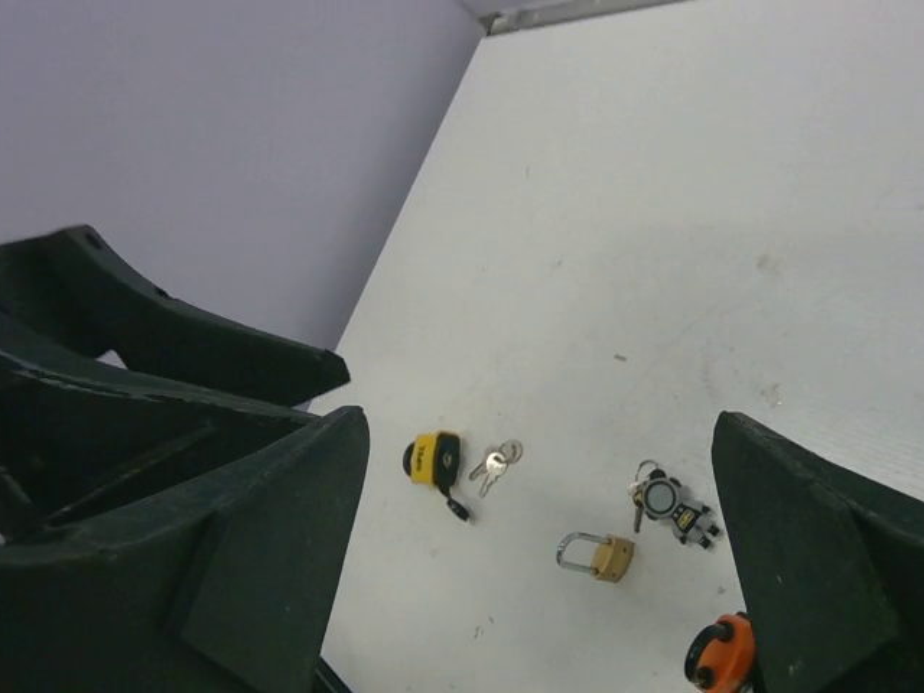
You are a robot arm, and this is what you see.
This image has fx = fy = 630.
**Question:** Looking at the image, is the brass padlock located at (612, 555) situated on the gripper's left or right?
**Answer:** right

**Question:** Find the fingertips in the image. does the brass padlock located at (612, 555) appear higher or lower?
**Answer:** lower

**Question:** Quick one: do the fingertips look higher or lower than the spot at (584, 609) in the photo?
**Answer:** higher

